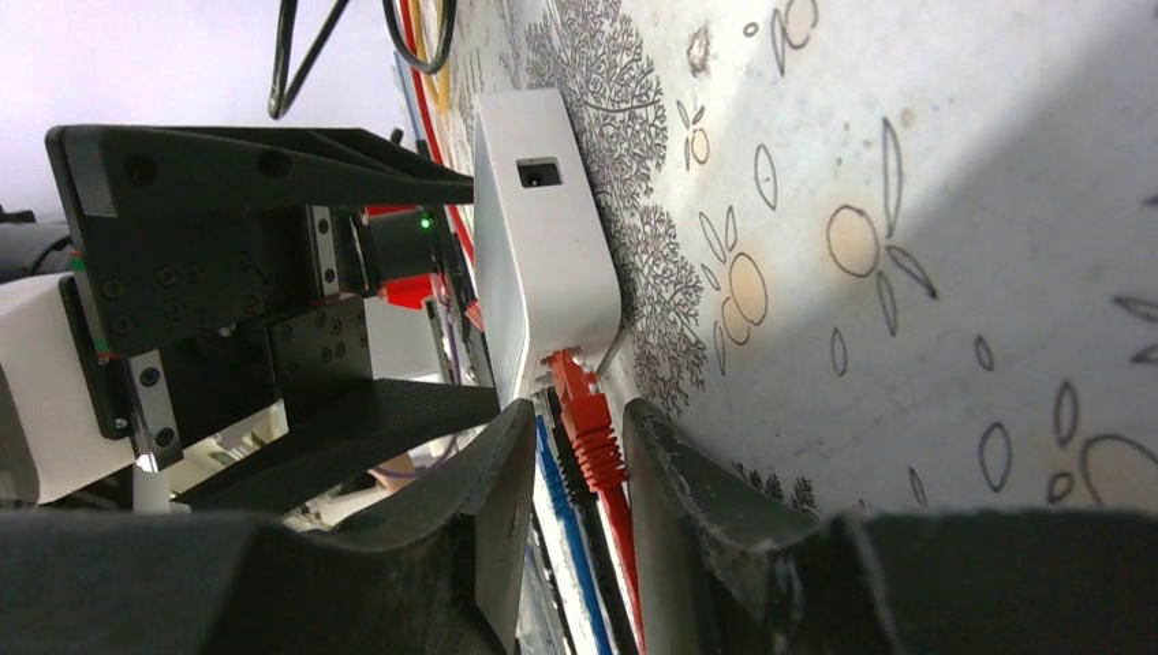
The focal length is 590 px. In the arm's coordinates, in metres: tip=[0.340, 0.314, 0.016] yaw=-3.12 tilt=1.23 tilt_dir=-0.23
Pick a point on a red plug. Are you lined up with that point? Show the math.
Red plug: at (593, 437)
Where the gripper would land if it went straight down: (632, 393)
Error right in the image ~ 0.012 m (measured in the arm's xy plane; from this camera angle, the point appears left of the landing spot)
Error up in the image ~ 0.002 m
Image right, in the arm's axes = (cos(yaw), sin(yaw)) = (cos(-3.12), sin(-3.12)) = (-1.000, -0.022)
Image up, in the arm's axes = (-sin(yaw), cos(yaw)) = (0.022, -1.000)
Move = error right * image right + error up * image up = 0.012 * (-1.000, -0.022) + 0.002 * (0.022, -1.000) = (-0.012, -0.002) m
New position = tip + move = (0.340, 0.314) + (-0.012, -0.002) = (0.328, 0.312) m
Length of the move = sqrt((-0.012)**2 + (-0.002)**2) = 0.012 m
Lined up (within 0.02 m)? 0.012 < 0.02, so yes
